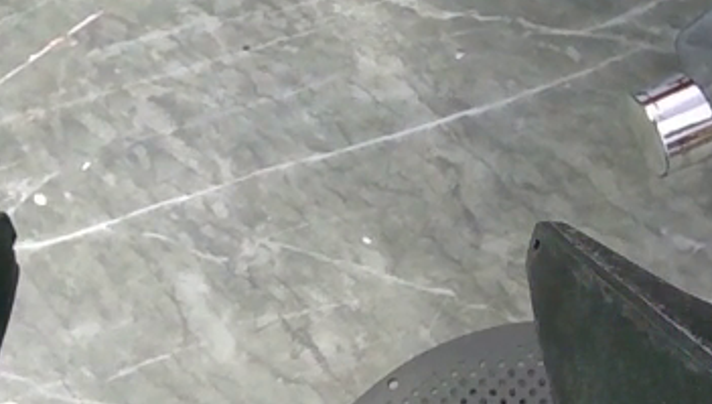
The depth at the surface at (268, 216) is 42.0 cm.
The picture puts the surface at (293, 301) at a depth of 40.1 cm.
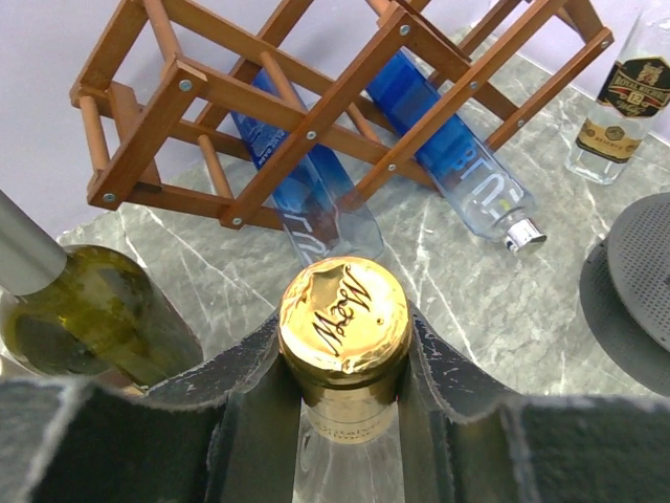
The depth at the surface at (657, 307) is 35.9 cm.
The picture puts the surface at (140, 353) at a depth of 26.6 cm.
